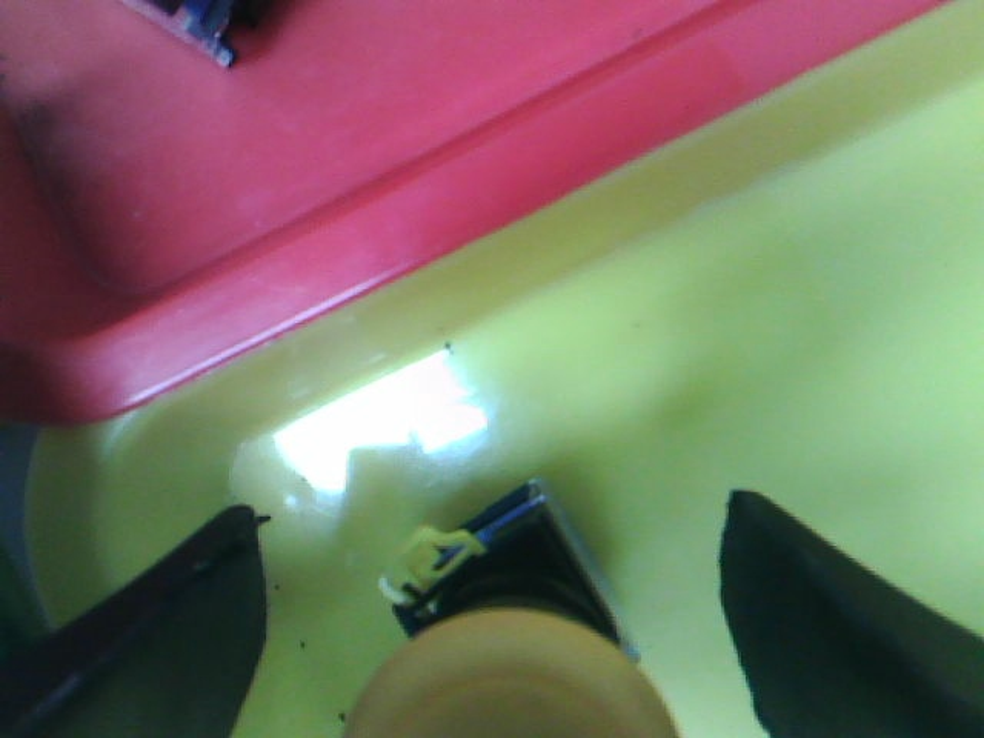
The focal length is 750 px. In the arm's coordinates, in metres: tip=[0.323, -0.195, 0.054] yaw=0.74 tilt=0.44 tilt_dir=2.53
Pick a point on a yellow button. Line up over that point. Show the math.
Yellow button: at (508, 669)
Spot straight below the gripper: (500, 557)
Error right in the picture ≈ 0.004 m
Error up in the picture ≈ -0.004 m
Picture right, in the arm's axes = (cos(yaw), sin(yaw)) = (cos(0.74), sin(0.74)) = (0.738, 0.674)
Picture up, in the arm's axes = (-sin(yaw), cos(yaw)) = (-0.674, 0.738)
Move = error right × picture right + error up × picture up = 0.004 × (0.738, 0.674) + (-0.004) × (-0.674, 0.738) = (0.006, 0.000) m
New position = tip + move = (0.323, -0.195) + (0.006, 0.000) = (0.329, -0.195) m
Length of the move = √(0.006² + 0.000²) = 0.006 m
Lined up before moving (within 0.02 m)? 0.006 < 0.02, so yes
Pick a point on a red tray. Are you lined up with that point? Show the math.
Red tray: at (309, 171)
Spot straight below the gripper: (500, 557)
Error right in the picture ≈ -0.039 m
Error up in the picture ≈ 0.073 m
Picture right, in the arm's axes = (cos(yaw), sin(yaw)) = (cos(0.74), sin(0.74)) = (0.738, 0.674)
Picture up, in the arm's axes = (-sin(yaw), cos(yaw)) = (-0.674, 0.738)
Move = error right × picture right + error up × picture up = -0.039 × (0.738, 0.674) + 0.073 × (-0.674, 0.738) = (-0.078, 0.028) m
New position = tip + move = (0.323, -0.195) + (-0.078, 0.028) = (0.245, -0.167) m
Length of the move = √((-0.078)² + 0.028²) = 0.083 m
Lined up (within 0.02 m)? 0.083 ≥ 0.02, so no
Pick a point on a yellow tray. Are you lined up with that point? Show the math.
Yellow tray: at (738, 354)
Spot straight below the gripper: (500, 557)
Error right in the picture ≈ 0.045 m
Error up in the picture ≈ 0.032 m
Picture right, in the arm's axes = (cos(yaw), sin(yaw)) = (cos(0.74), sin(0.74)) = (0.738, 0.674)
Picture up, in the arm's axes = (-sin(yaw), cos(yaw)) = (-0.674, 0.738)
Move = error right × picture right + error up × picture up = 0.045 × (0.738, 0.674) + 0.032 × (-0.674, 0.738) = (0.012, 0.054) m
New position = tip + move = (0.323, -0.195) + (0.012, 0.054) = (0.335, -0.141) m
Length of the move = √(0.012² + 0.054²) = 0.055 m
Lined up (within 0.02 m)? 0.055 ≥ 0.02, so no
